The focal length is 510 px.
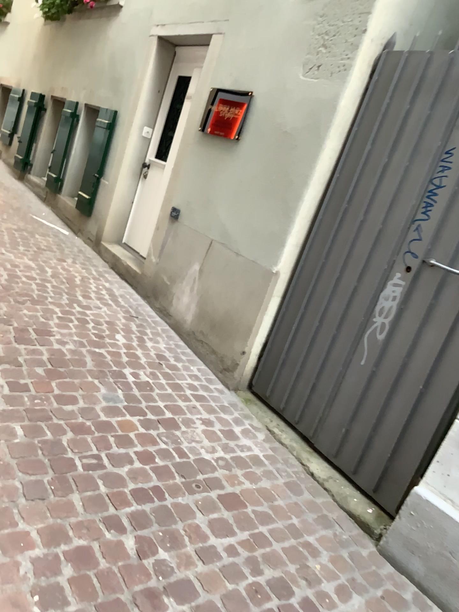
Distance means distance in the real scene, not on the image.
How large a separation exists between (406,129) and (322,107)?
491mm

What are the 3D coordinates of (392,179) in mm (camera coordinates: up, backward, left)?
(593, -2520, -806)

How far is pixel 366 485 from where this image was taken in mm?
2354

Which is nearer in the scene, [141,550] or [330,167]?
[141,550]

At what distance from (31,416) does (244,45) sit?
271cm

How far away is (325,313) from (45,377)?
145 cm

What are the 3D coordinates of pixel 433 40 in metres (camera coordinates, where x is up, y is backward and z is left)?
(1.46, -2.88, -1.15)

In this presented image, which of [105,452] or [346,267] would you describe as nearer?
[105,452]

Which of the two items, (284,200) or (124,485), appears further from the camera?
(284,200)

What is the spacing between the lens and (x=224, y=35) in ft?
11.9

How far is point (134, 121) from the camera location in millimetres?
4668

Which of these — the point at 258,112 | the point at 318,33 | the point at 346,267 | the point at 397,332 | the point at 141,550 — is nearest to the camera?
the point at 141,550

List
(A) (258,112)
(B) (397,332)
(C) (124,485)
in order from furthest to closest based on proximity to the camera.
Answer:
(A) (258,112) → (B) (397,332) → (C) (124,485)

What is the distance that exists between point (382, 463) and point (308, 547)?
55 centimetres

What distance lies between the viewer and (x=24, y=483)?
1746mm

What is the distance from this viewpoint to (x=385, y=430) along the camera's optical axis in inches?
91.3

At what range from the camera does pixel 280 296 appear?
2.98 m

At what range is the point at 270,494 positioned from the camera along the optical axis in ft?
7.25

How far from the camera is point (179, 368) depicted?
3131mm

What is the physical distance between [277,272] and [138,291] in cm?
162

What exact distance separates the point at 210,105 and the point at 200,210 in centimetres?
76

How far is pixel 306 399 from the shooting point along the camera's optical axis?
2734mm

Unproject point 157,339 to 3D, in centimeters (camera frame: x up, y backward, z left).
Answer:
(-27, -341, 47)
